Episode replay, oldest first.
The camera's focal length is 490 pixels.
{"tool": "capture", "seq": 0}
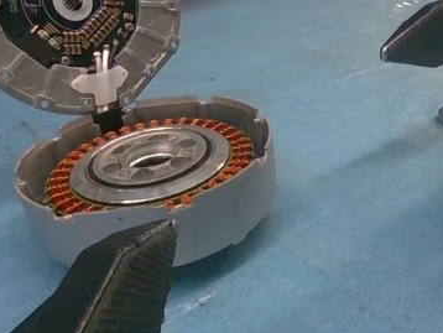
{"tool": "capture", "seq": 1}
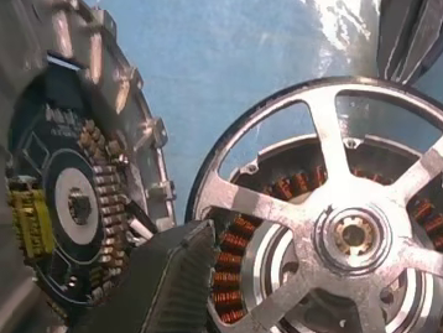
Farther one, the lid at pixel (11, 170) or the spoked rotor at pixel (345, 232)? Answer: The spoked rotor lies farther out.
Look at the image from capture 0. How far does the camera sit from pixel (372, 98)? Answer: Roughly 29.6 cm from the viewpoint.
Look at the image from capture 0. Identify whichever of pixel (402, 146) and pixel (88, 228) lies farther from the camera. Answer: Pixel (402, 146).
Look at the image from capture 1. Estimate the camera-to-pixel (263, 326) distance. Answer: Roughly 12.6 cm from the viewpoint.
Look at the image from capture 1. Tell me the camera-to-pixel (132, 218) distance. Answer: Around 12.8 cm.
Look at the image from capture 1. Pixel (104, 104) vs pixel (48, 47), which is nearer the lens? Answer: Pretty sure it's pixel (48, 47).
